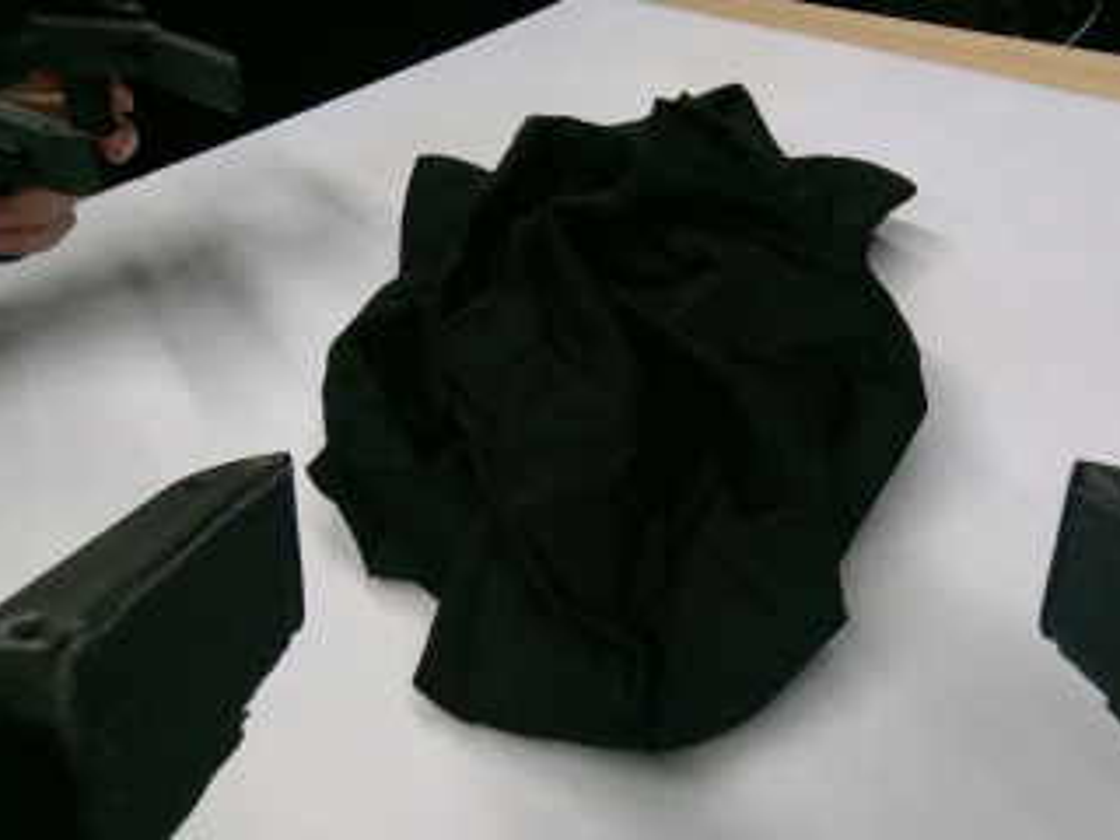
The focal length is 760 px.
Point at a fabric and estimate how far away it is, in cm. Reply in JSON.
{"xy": [624, 386], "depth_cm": 20.1}
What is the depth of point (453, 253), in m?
0.24
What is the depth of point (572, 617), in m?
0.18
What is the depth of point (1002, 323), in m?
0.26
